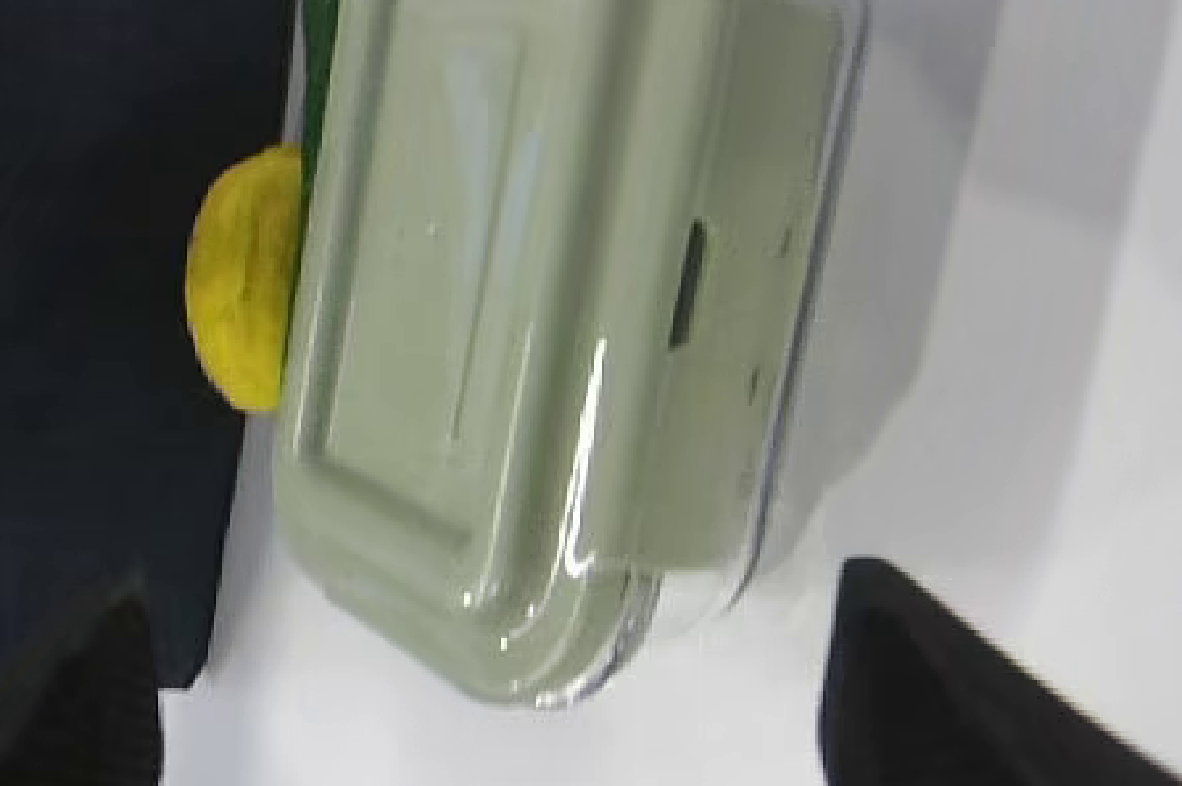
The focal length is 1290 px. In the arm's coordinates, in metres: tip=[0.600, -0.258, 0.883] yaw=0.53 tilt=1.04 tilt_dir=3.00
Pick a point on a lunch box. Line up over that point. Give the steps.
Lunch box: pixel (542, 243)
Spot straight below the gripper: (1078, 615)
Error right in the picture ≈ -0.047 m
Error up in the picture ≈ 0.055 m
Picture right, in the arm's axes = (cos(yaw), sin(yaw)) = (cos(0.53), sin(0.53)) = (0.863, 0.506)
Picture up, in the arm's axes = (-sin(yaw), cos(yaw)) = (-0.506, 0.863)
Move = error right * picture right + error up * picture up = -0.047 * (0.863, 0.506) + 0.055 * (-0.506, 0.863) = (-0.068, 0.024) m
Target = tip + move = (0.600, -0.258) + (-0.068, 0.024) = (0.532, -0.234) m
Length of the move = sqrt((-0.068)^2 + 0.024^2) = 0.072 m
Lined up before moving (within 0.02 m)? 0.072 >= 0.02, so no
